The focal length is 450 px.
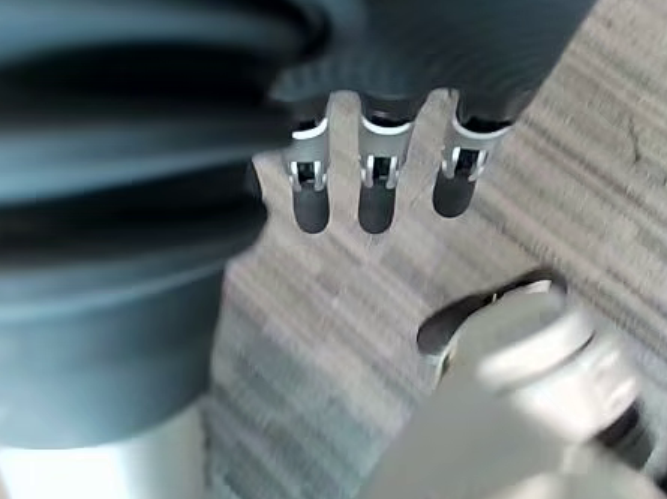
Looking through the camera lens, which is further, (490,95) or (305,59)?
(490,95)

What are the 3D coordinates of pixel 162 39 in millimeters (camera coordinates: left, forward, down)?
(18, 48, -22)

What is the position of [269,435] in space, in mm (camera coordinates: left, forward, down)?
(86, 579, 247)

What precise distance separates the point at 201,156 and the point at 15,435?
0.05 meters

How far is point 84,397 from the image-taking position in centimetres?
6.1

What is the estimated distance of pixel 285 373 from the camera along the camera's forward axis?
58.4cm

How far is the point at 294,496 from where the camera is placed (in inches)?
22.33

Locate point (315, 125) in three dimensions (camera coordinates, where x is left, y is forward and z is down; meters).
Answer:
(0.005, 0.134, -0.036)

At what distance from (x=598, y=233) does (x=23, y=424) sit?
0.58 meters

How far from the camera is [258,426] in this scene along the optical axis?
58.3cm

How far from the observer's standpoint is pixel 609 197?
52.8 centimetres

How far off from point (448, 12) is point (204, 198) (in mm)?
47

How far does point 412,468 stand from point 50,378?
17.2cm

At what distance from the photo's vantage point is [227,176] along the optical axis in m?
0.06

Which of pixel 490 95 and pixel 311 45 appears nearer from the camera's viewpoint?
pixel 311 45

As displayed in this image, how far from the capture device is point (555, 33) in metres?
0.08

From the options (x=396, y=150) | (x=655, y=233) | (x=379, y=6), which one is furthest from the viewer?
(x=655, y=233)

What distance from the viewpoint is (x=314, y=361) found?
1.897 ft

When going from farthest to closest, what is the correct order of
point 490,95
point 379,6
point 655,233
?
point 655,233, point 490,95, point 379,6

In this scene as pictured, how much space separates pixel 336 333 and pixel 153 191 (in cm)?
53.4

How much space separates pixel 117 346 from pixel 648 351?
1.959 ft

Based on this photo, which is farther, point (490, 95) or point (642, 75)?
point (642, 75)

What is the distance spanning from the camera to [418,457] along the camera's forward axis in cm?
20.0
